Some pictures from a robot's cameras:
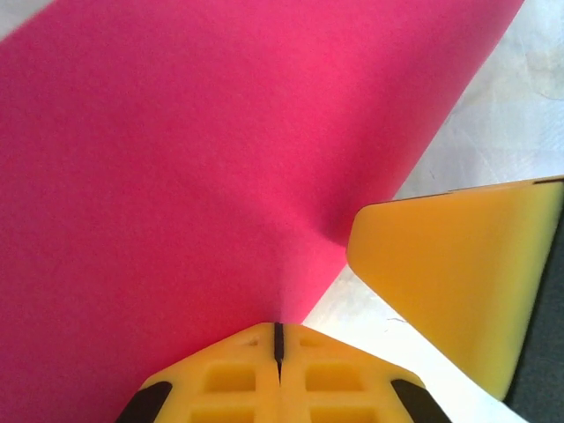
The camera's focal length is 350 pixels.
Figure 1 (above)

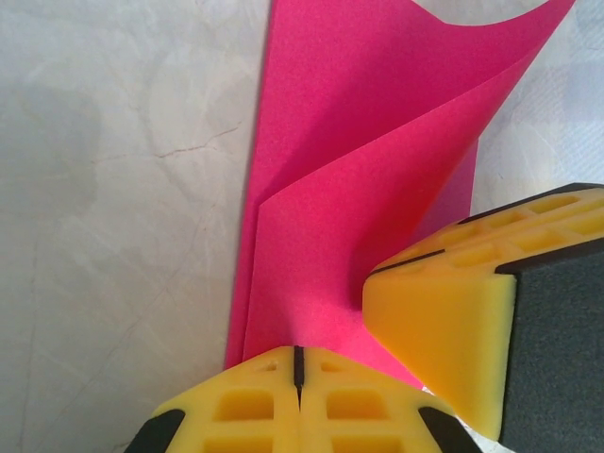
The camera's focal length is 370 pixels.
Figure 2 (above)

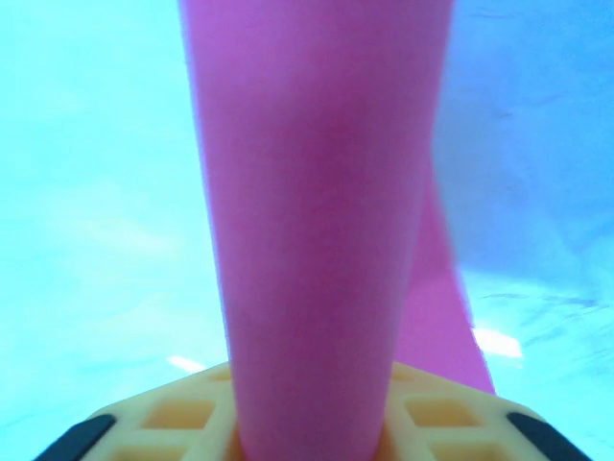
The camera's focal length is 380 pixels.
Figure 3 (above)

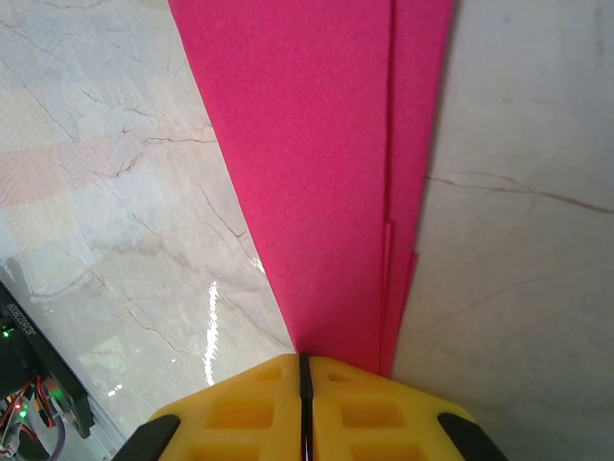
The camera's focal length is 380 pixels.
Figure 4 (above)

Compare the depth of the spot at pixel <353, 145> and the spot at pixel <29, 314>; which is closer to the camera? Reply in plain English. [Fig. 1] That's the spot at pixel <29, 314>.
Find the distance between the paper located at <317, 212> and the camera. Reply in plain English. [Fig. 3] Depth: 4.2 cm.
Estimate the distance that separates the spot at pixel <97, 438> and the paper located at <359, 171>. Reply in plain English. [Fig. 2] Close to 8.1 cm.
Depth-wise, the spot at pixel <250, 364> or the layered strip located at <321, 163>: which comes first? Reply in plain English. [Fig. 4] It's the layered strip located at <321, 163>.
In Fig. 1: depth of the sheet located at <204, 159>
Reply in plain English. Around 7.9 cm.
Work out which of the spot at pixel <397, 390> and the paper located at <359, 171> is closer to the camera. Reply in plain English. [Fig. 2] The closer one is the spot at pixel <397, 390>.
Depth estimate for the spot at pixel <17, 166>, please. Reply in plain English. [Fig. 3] The camera is 16.9 cm from the spot at pixel <17, 166>.
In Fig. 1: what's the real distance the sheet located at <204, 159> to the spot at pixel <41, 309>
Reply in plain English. Best guess: 4.4 cm.
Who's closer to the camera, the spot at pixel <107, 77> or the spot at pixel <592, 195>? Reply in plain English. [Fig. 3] The spot at pixel <592, 195> is the nearer one.
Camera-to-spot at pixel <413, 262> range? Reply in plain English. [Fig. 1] Approximately 6.6 cm.
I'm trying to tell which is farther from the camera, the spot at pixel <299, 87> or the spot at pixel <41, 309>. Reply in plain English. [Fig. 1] The spot at pixel <299, 87> is further away.
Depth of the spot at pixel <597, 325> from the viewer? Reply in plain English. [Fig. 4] I'd say 5.0 cm.
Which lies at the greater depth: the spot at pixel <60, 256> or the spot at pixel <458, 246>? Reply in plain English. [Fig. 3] The spot at pixel <60, 256> is deeper.
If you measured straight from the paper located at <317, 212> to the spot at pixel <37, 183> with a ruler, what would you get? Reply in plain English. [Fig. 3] roughly 17.6 cm
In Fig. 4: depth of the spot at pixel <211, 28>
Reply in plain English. Close to 7.2 cm.
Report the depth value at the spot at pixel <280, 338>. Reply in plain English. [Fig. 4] The camera is 9.7 cm from the spot at pixel <280, 338>.
